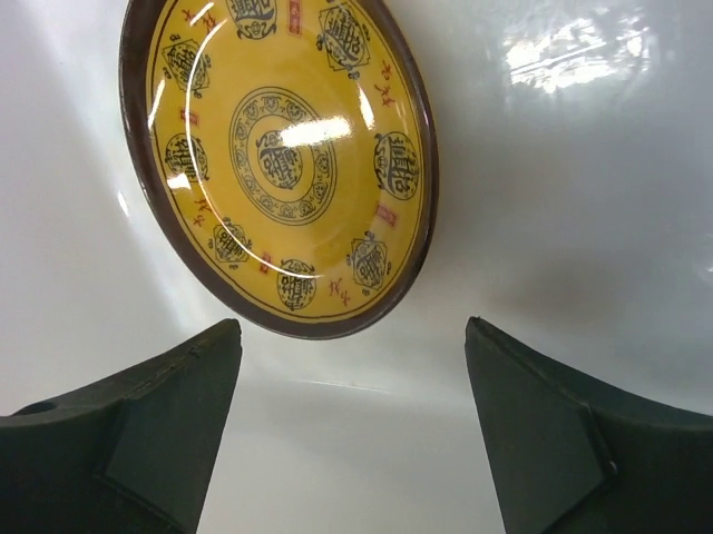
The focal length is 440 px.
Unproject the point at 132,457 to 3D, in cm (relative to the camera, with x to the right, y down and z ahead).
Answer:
(-4.1, 3.4, 7.9)

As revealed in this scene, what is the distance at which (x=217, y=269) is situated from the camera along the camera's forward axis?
0.211 metres

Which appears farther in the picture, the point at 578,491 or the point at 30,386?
the point at 30,386

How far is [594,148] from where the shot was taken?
0.119 m

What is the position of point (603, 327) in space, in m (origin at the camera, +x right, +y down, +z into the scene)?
(0.079, 0.018, 0.139)

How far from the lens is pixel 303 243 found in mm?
185

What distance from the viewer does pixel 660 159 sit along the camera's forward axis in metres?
0.112

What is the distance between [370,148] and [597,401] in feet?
0.341

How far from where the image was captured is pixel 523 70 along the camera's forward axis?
120mm

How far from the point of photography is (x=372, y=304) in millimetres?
170

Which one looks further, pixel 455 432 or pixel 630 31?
pixel 455 432

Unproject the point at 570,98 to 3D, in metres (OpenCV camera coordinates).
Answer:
(0.057, -0.047, 0.116)

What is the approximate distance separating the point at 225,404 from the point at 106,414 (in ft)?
0.209

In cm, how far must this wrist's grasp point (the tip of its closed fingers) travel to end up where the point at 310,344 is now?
7.8

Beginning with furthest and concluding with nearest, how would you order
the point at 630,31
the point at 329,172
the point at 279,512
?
the point at 279,512 → the point at 329,172 → the point at 630,31

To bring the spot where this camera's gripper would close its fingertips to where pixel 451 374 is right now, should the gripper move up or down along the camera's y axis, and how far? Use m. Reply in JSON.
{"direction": "down", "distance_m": 0.023}

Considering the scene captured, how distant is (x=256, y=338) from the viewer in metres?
0.244

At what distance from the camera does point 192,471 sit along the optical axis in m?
0.107

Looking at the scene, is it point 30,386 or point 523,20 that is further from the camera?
point 30,386

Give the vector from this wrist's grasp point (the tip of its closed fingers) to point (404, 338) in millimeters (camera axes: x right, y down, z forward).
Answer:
(22, 9, 37)

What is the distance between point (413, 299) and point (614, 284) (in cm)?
7.0

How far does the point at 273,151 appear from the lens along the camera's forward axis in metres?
0.173

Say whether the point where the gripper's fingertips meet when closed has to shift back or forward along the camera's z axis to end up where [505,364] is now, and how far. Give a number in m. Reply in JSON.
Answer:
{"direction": "back", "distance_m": 0.038}

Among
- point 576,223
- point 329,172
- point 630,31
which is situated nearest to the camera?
point 630,31

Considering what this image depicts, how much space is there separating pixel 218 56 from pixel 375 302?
0.112m

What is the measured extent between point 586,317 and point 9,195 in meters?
0.269
